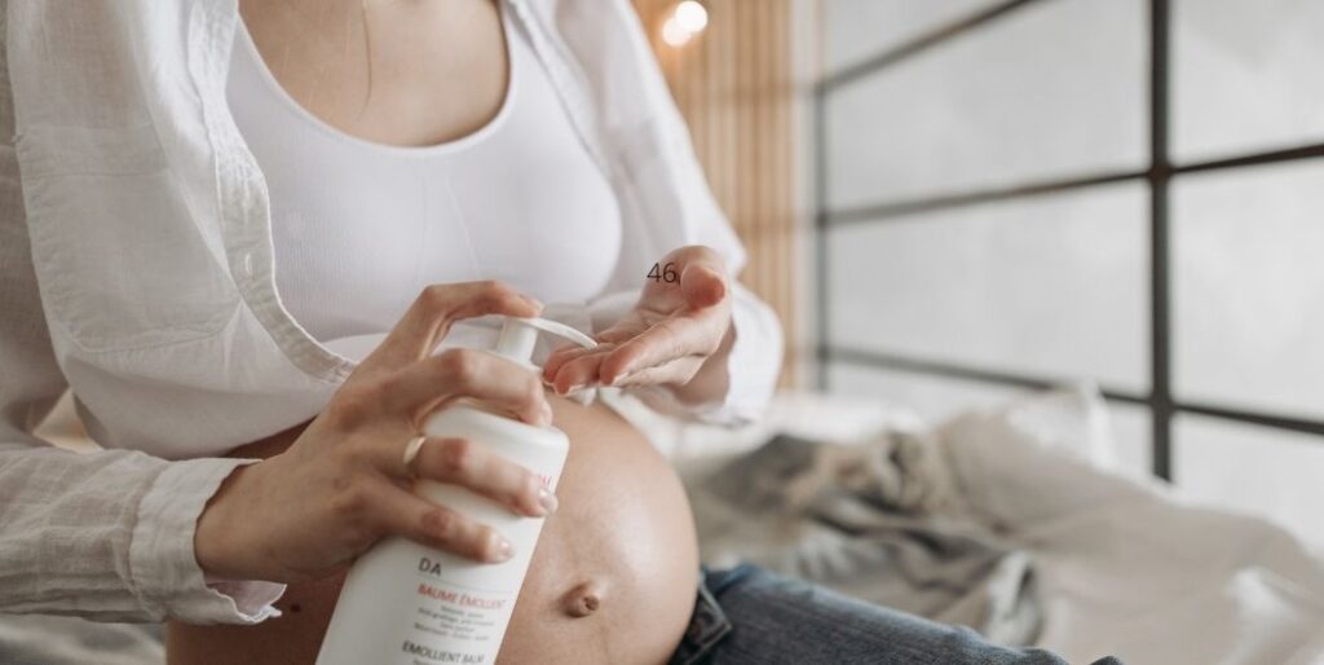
The frosted glass pane seen at x=1002, y=286 — depth? Use meters.
Somewhere near 2.538 meters.

The pump dispenser nozzle seen at x=528, y=337 — depth? Use meters.
Somewhere near 0.738 meters.

Pixel x=415, y=558 — depth? Use meters.
Somewhere near 0.705 meters.

